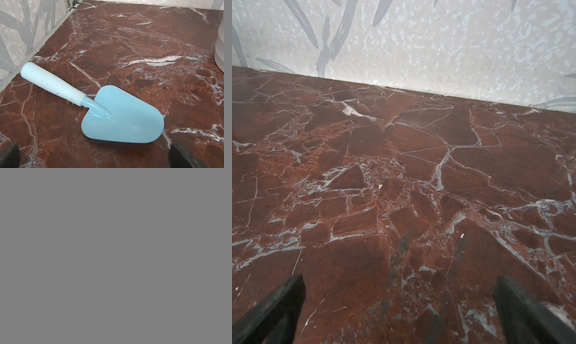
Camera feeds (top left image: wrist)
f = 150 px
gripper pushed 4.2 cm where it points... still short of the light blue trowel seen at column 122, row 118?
yes
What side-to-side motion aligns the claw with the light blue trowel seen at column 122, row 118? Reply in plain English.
The side-to-side move that centers the gripper on the light blue trowel seen at column 122, row 118 is 3.5 cm right.
